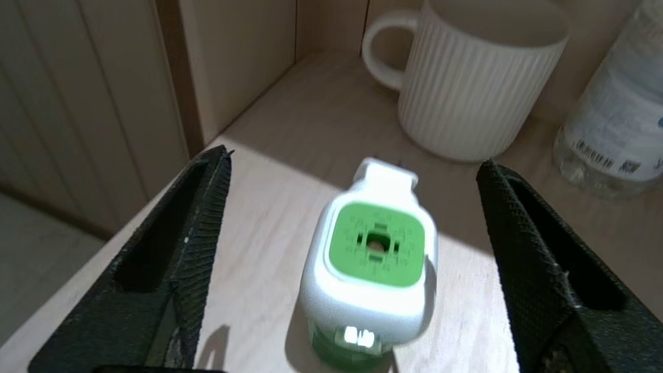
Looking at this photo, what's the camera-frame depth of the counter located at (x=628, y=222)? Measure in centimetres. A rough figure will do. It's 31 cm away.
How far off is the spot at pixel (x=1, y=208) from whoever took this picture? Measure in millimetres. Somewhere near 1240 mm.
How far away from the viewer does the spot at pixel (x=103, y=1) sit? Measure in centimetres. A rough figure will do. I'd estimate 51 cm.
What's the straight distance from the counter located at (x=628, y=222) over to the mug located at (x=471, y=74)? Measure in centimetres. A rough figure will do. 16 cm
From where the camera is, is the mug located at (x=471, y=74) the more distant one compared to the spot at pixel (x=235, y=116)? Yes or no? no
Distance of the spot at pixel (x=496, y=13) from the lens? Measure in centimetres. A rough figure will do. 30 cm.
